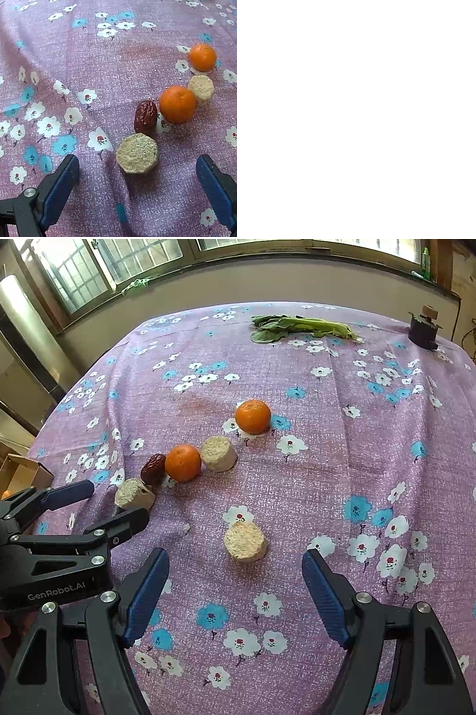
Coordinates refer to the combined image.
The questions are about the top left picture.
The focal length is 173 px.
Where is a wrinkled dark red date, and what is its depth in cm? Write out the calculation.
Pixel: (145, 114)
Edge pixels: (134, 116), (157, 120)
Size in pixels = √((157 − 134)² + (120 − 116)²) = 23 px
True size ≈ 2.0 cm
Depth = focal length × true size ÷ size in pixels = 173 × 2.0 ÷ 23 = 15.0 cm
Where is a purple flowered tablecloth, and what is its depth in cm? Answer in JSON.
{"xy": [82, 54], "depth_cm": 19.9}
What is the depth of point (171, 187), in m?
0.132
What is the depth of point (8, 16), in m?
0.222
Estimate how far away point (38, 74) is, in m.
0.153
